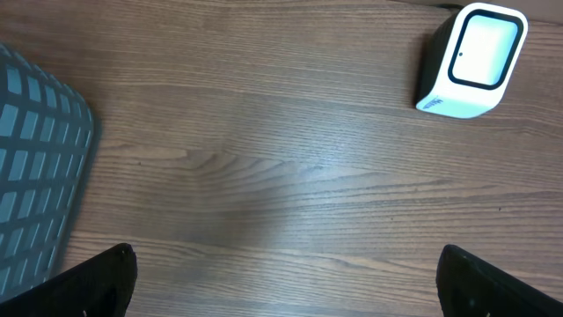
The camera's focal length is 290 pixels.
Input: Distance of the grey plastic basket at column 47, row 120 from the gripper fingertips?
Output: Looks like 29.6 cm.
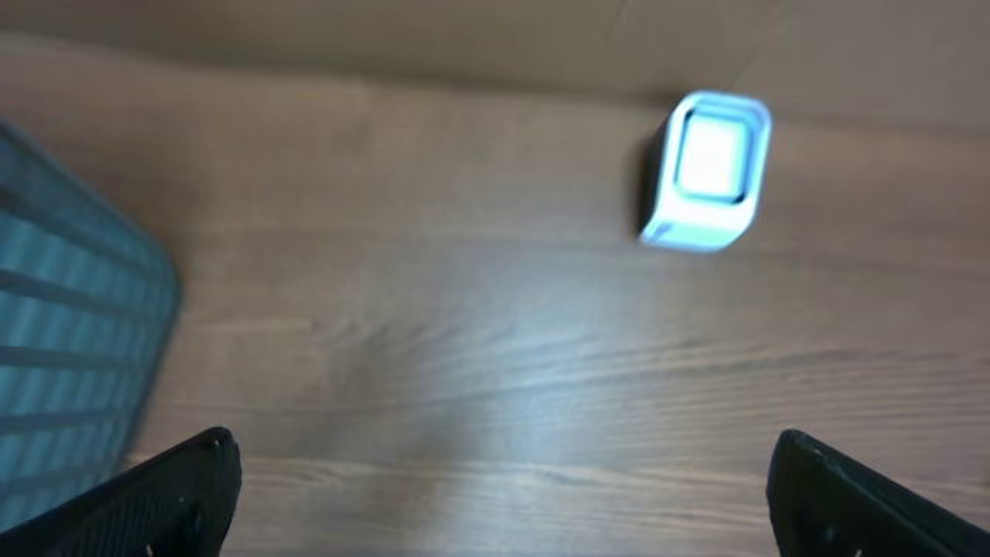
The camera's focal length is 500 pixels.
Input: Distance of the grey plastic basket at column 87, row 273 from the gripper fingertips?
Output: Looks like 33.6 cm.
